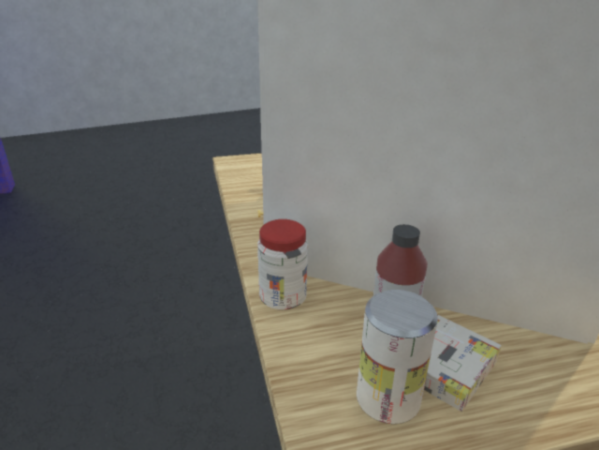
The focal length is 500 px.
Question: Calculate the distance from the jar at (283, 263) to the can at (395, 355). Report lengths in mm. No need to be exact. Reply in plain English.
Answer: Roughly 199 millimetres.

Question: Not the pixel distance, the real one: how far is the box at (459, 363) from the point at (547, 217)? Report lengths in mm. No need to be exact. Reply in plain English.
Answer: The distance is about 185 millimetres.

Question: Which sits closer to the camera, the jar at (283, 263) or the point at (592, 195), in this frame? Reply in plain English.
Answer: Should be the point at (592, 195).

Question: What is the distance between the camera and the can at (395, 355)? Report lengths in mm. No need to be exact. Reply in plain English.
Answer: Close to 448 millimetres.

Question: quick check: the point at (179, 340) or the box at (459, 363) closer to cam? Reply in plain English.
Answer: Going with the box at (459, 363).

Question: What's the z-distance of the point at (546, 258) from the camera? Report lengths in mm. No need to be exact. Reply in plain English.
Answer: 568 millimetres.

